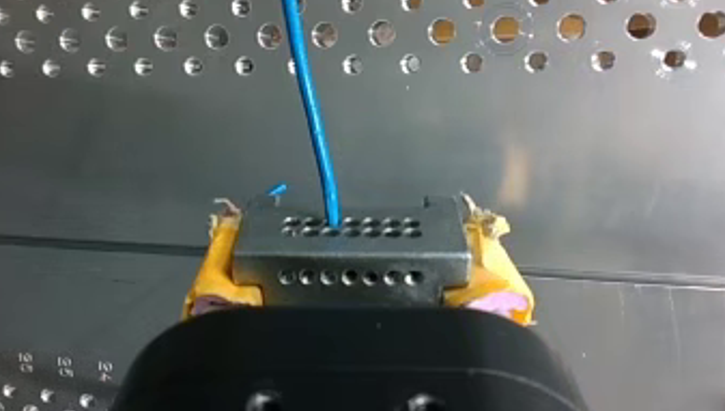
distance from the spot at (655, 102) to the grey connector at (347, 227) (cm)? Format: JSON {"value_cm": 12.6}
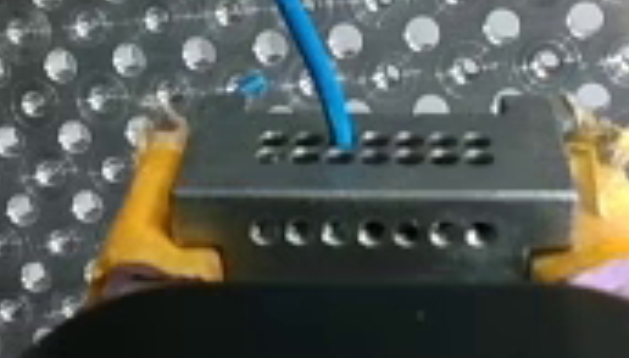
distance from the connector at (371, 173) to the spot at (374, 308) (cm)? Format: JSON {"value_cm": 3.2}
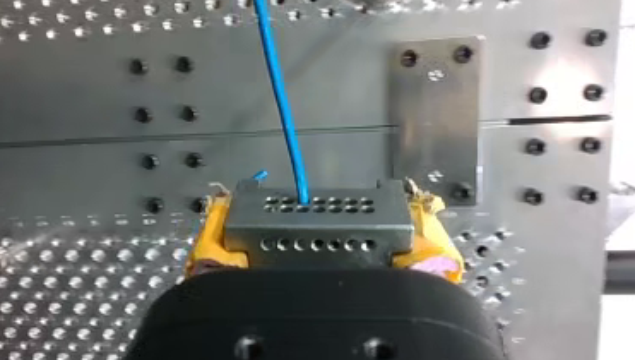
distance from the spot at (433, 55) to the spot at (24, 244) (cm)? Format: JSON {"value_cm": 31.0}
